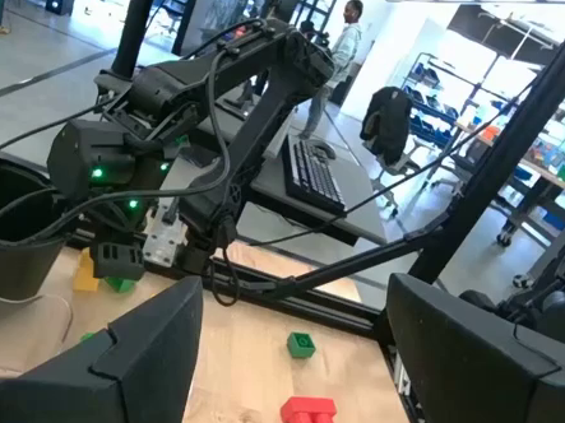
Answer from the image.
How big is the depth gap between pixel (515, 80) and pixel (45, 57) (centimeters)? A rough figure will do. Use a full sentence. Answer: How much farther pixel (515, 80) is than pixel (45, 57) from the camera: 65 centimetres.
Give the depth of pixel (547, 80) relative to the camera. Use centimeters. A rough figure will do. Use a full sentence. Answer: From the look of it, pixel (547, 80) is 57 centimetres from the camera.
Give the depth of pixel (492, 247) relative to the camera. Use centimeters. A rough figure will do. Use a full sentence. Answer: In this image, the depth of pixel (492, 247) is roughly 446 centimetres.
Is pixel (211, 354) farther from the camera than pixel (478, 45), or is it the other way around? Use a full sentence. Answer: Between pixel (211, 354) and pixel (478, 45), the one lying at greater depth is pixel (478, 45).
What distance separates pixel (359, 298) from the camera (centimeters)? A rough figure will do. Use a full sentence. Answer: In camera coordinates, pixel (359, 298) has a depth of 83 centimetres.
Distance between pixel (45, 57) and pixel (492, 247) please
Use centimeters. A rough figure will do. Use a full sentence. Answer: The direct distance between pixel (45, 57) and pixel (492, 247) works out to 495 centimetres.
